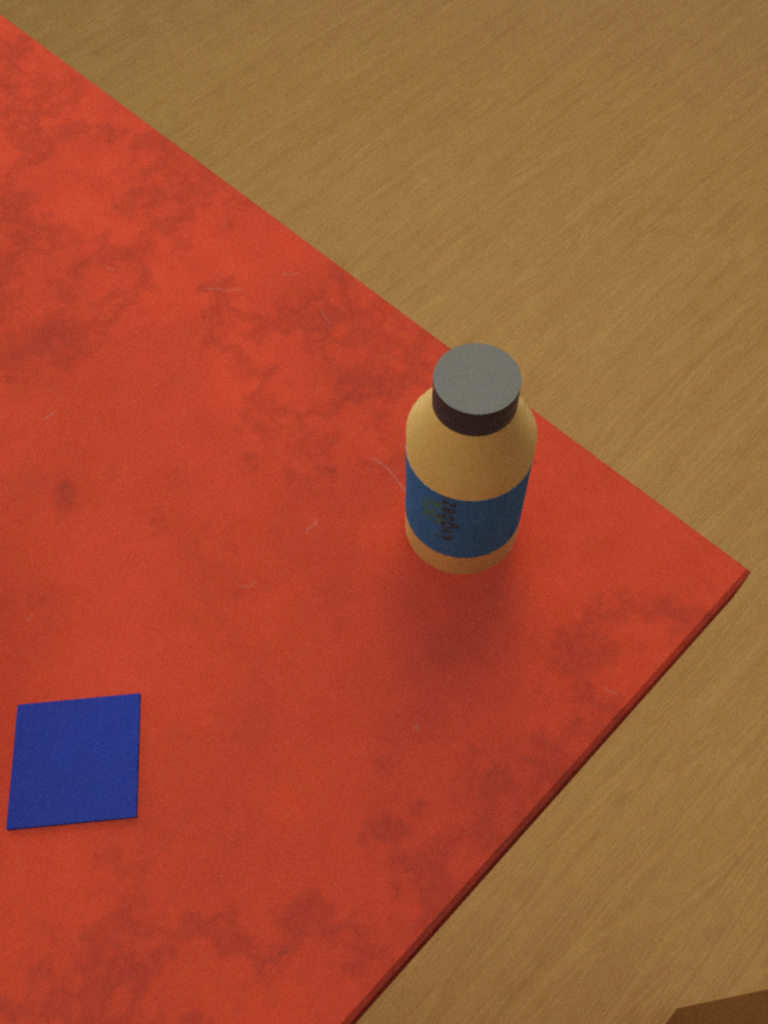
Question: If I drew a straight line from the tile at (75,762) to the bottle at (468,460), how long would it be in m? Answer in JSON.
Answer: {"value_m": 0.19}

Question: Straight-line distance, the spot at pixel (299,8) to the spot at pixel (77,701) in m? Answer in JSON.
Answer: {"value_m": 1.82}

Question: What's the depth of the bottle at (468,460) in this frame in m? Answer in JSON.
Answer: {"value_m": 0.34}

Question: Guess how far the tile at (75,762) is from the lens. Use m. Answer in JSON.
Answer: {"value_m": 0.37}

Question: Along the viewing direction, how far away is the spot at pixel (558,452) in m? Answer in JSON.
Answer: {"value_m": 0.44}

Question: Need the closer of the spot at pixel (514,531) and the spot at pixel (492,145) to the camera. Answer in JSON.
Answer: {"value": "spot at pixel (514,531)"}

Question: Judging from the image, how far is the spot at pixel (453,481) from the spot at pixel (558,452) in m? Answer in JSON.
Answer: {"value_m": 0.11}

